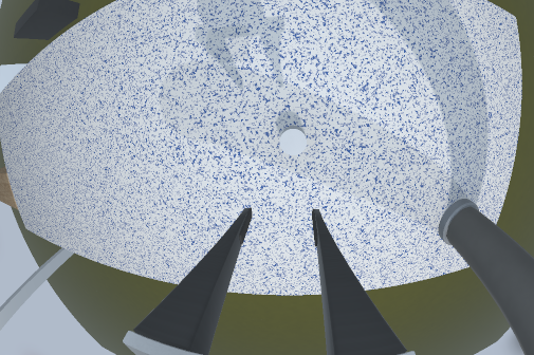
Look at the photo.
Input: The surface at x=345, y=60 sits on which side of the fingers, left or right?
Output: I'd say right.
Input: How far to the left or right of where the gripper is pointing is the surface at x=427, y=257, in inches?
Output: It's 10.4 in to the right.
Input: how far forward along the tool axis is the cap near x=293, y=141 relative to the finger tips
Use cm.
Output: That'd be 11.9 cm.
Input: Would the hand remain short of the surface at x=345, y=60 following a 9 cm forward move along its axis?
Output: Yes
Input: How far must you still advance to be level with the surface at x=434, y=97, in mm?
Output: About 153 mm.
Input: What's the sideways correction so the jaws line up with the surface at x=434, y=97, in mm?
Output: 206 mm to the right.
